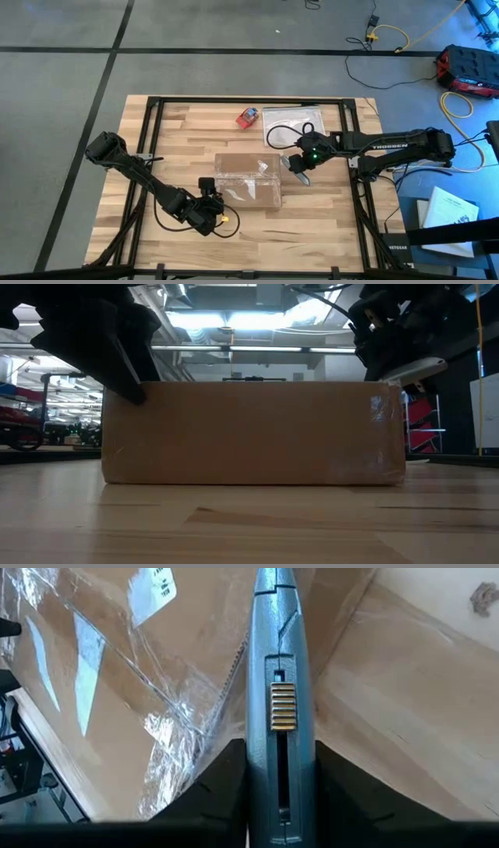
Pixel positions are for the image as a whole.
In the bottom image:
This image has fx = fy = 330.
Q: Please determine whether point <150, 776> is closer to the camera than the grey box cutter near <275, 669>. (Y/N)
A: N
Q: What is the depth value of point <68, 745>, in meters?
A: 0.253
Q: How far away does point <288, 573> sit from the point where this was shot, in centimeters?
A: 9.2
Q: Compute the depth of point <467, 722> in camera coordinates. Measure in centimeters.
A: 17.2
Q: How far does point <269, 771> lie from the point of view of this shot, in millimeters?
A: 83
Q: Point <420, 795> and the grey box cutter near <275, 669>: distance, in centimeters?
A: 15.3
